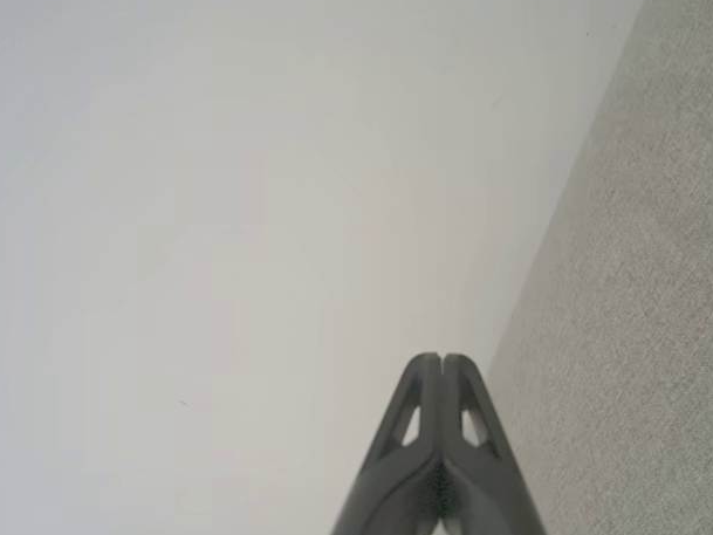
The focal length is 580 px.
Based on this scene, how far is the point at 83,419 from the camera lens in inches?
27.46

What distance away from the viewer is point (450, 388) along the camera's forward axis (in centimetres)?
9.2

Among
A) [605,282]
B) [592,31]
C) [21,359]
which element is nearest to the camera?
[605,282]

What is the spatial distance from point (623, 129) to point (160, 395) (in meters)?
0.571

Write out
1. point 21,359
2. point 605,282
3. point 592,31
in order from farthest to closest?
point 21,359, point 592,31, point 605,282

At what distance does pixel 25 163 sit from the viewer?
549 millimetres

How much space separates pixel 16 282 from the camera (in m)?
0.607

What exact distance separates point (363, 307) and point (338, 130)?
183 millimetres

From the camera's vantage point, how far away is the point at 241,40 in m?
0.533

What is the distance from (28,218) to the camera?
0.574 meters

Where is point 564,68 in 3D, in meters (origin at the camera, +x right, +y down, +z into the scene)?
(0.204, -0.197, 0.547)

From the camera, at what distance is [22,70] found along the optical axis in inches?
20.11

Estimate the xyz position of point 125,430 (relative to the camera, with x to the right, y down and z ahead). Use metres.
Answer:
(-0.265, 0.190, 0.704)

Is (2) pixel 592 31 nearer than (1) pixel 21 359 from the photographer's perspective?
Yes

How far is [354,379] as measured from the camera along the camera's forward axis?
0.646m

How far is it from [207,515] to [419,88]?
0.604 metres

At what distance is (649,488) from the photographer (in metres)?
0.205

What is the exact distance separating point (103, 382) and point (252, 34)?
405mm

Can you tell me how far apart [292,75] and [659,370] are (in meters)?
0.437

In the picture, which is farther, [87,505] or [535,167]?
[87,505]

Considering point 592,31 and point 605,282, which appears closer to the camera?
point 605,282

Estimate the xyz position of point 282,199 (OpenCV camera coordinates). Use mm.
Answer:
(-69, -64, 564)

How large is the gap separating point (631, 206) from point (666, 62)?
7.1cm
